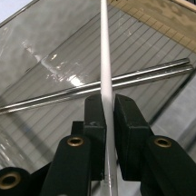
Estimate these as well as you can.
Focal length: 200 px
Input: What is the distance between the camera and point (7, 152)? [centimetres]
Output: 19.9 cm.
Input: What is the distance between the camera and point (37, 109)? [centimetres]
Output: 21.7 cm.
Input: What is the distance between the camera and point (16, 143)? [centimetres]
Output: 20.2 cm.
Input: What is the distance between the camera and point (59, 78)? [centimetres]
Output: 23.2 cm.
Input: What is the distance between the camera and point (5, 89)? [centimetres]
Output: 22.7 cm.
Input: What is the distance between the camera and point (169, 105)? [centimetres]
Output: 21.0 cm.
